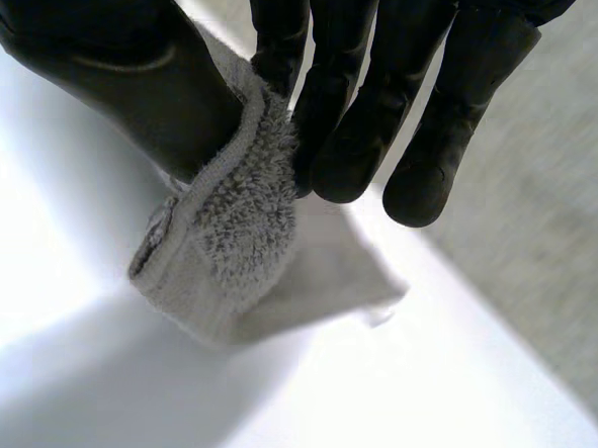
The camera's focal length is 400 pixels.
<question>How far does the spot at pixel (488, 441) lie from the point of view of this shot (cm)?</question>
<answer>33.7 cm</answer>
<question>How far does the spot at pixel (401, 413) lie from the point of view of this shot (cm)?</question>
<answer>29.0 cm</answer>
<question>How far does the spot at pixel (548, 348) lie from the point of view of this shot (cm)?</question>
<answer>57.3 cm</answer>
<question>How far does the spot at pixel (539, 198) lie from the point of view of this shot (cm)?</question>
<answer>54.8 cm</answer>
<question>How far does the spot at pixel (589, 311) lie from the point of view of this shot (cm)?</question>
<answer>54.2 cm</answer>
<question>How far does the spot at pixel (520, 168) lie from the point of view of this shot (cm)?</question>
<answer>55.3 cm</answer>
